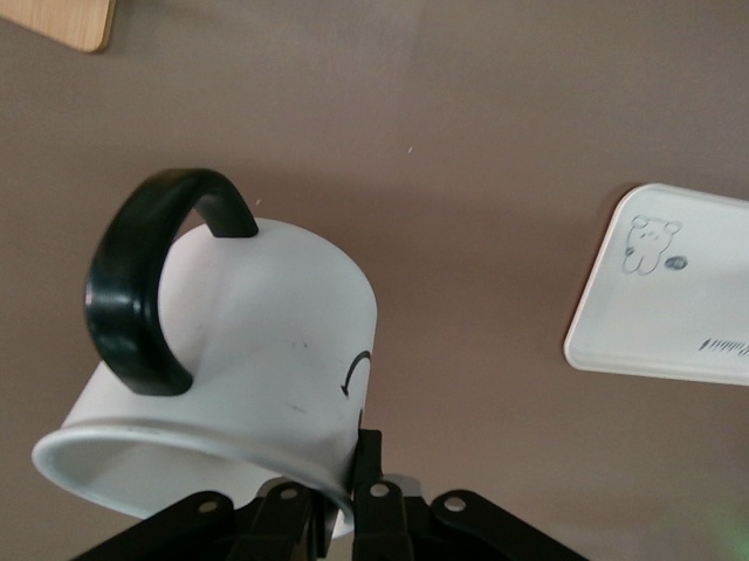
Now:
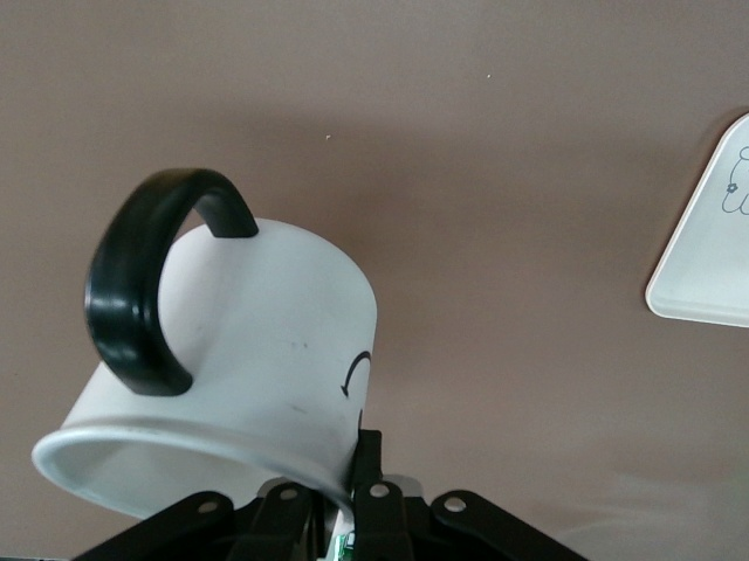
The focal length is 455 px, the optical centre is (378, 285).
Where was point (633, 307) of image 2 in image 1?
[555, 361]
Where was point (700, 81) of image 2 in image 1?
[594, 160]
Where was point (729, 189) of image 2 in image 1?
[627, 253]
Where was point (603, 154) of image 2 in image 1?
[517, 221]
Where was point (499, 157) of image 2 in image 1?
[423, 222]
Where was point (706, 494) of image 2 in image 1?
[634, 540]
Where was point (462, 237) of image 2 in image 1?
[392, 297]
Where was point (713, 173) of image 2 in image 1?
[612, 239]
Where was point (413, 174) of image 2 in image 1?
[343, 237]
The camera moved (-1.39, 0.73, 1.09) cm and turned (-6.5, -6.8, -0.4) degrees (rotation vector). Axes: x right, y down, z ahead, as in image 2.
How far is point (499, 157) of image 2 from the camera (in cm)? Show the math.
Match in image 1: (423, 222)
Lens distortion: small
Without the rotation = (423, 222) rotated by (6.5, 6.8, 0.4) degrees = (481, 167)
Disparity in x = 481 - 499 = -18 px
Pixels from centre = 481 - 378 = 103 px
Depth = (focal length * move right - pixels from centre * move ahead) / disparity = (455 * (-1.39) - 103 * 1.09) / (-18) = (-632.45 - 112.27) / (-18) = -744.72 / (-18) = 41.4 cm
